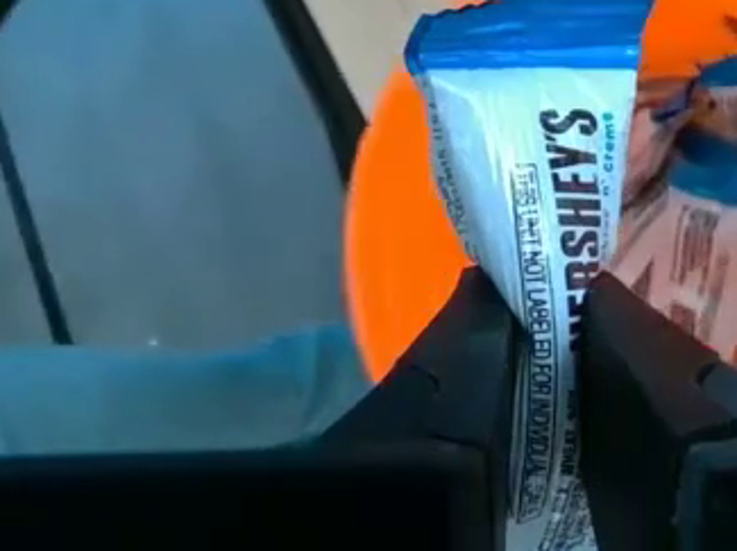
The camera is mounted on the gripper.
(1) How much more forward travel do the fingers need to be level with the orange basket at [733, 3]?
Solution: Roughly 94 mm ahead of the tips.
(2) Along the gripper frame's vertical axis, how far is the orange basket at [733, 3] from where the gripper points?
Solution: You'd move 31 mm up.
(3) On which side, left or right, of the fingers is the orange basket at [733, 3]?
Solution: Right, no doubt.
